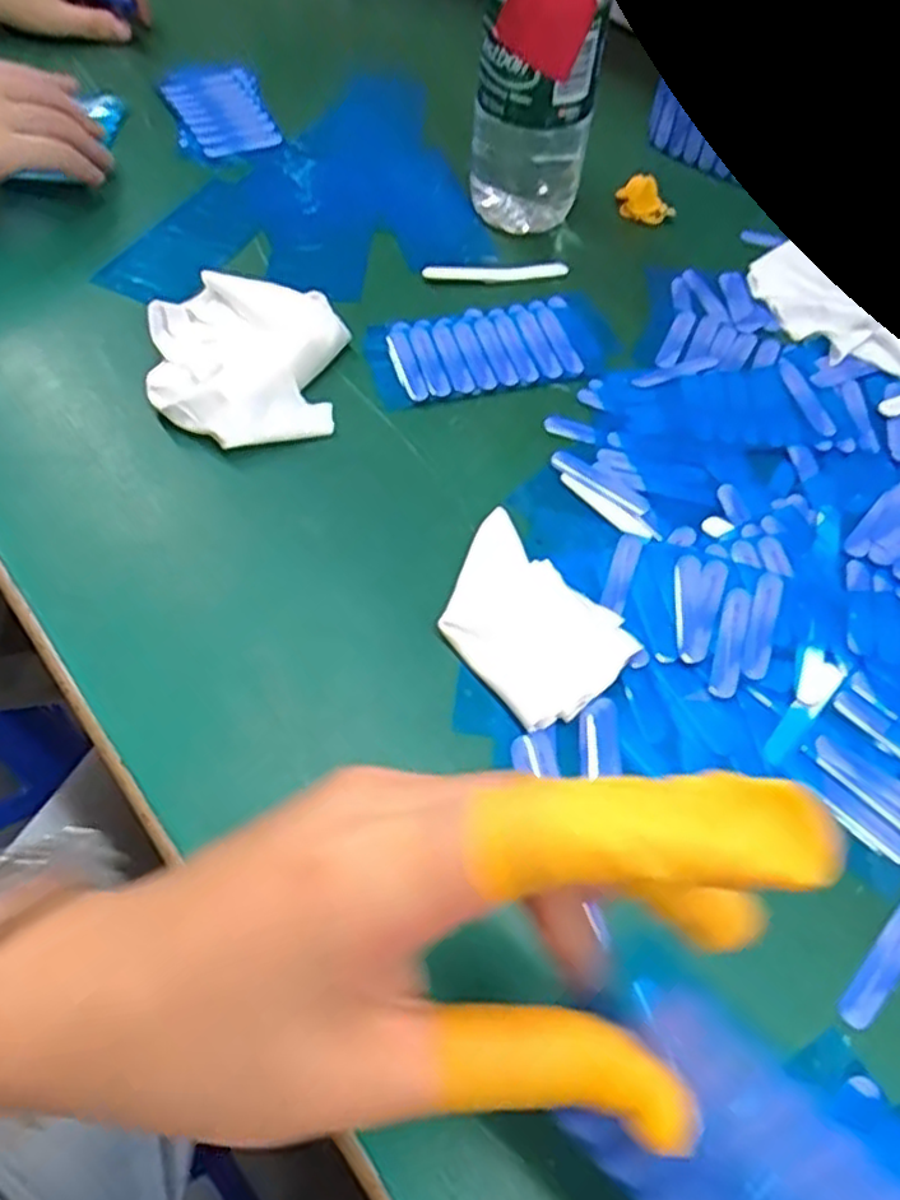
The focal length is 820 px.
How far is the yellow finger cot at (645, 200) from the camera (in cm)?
49.8
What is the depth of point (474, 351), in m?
0.423
